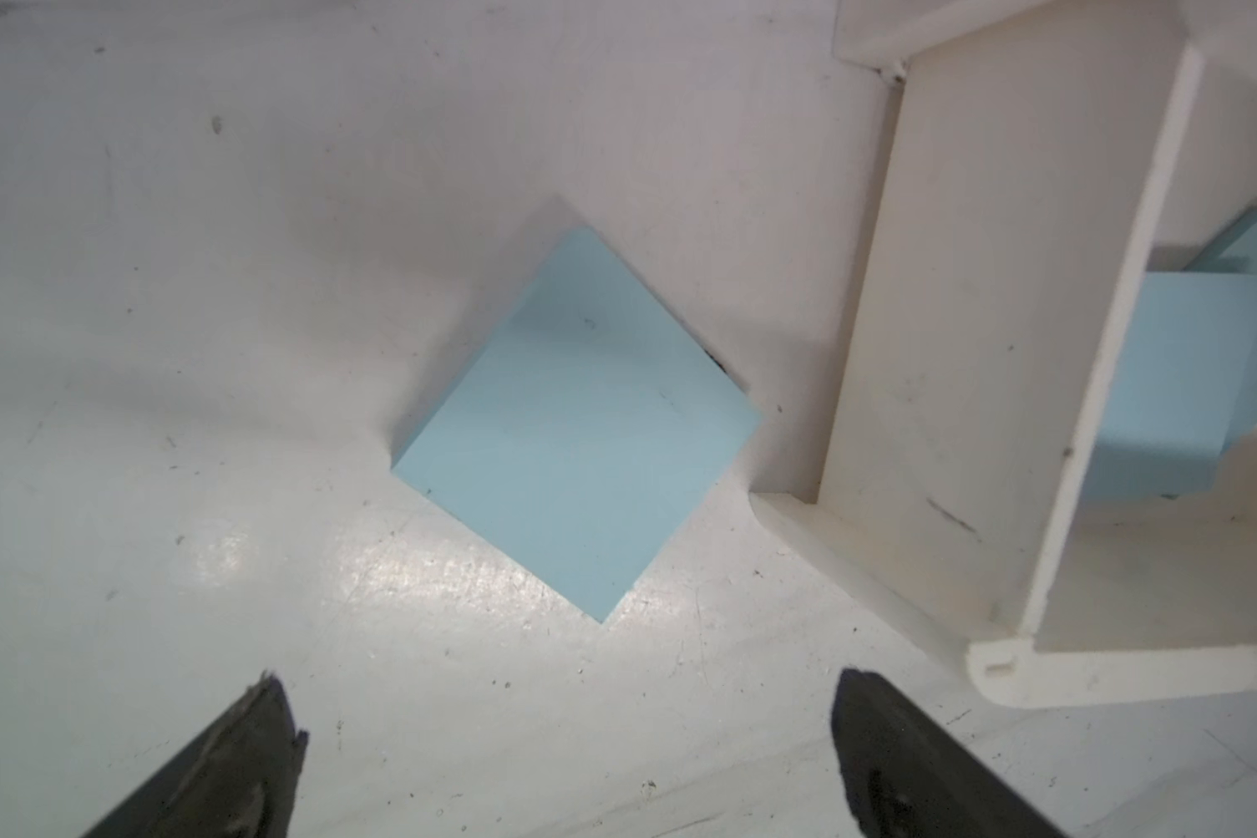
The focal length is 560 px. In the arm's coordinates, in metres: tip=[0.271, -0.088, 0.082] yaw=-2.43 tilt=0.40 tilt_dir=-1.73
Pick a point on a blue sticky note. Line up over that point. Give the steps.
Blue sticky note: pixel (584, 434)
Going straight down, the gripper lands at: (485, 536)
Error right in the picture ≈ 0.028 m
Error up in the picture ≈ 0.023 m
Picture right, in the arm's axes = (cos(yaw), sin(yaw)) = (cos(-2.43), sin(-2.43)) = (-0.757, -0.653)
Picture up, in the arm's axes = (-sin(yaw), cos(yaw)) = (0.653, -0.757)
Move = error right × picture right + error up × picture up = 0.028 × (-0.757, -0.653) + 0.023 × (0.653, -0.757) = (-0.006, -0.036) m
Goal = tip + move = (0.271, -0.088) + (-0.006, -0.036) = (0.265, -0.124) m
Distance to move = √((-0.006)² + (-0.036)²) = 0.036 m
Lined up already (within 0.02 m)? 0.036 ≥ 0.02, so no
